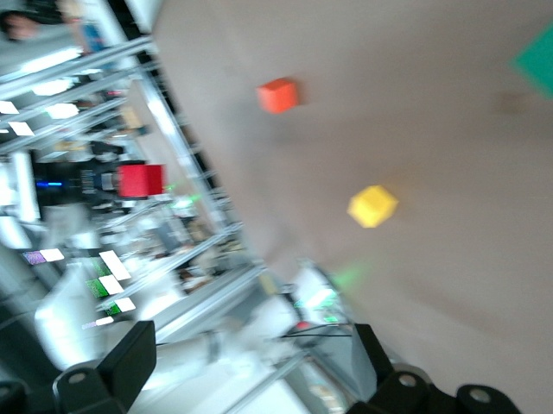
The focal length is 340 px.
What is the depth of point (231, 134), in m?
1.132
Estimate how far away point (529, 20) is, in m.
0.303
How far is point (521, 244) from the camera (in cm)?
42.8
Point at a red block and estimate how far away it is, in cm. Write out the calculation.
Pixel: (277, 95)
Edges: (259, 100), (297, 91)
Apparent size = √((297 - 259)² + (100 - 91)²) = 39 px
Physical size ≈ 8.3 cm
Distance = focal length × physical size / apparent size = 340 × 8.3 / 39 = 72.4 cm
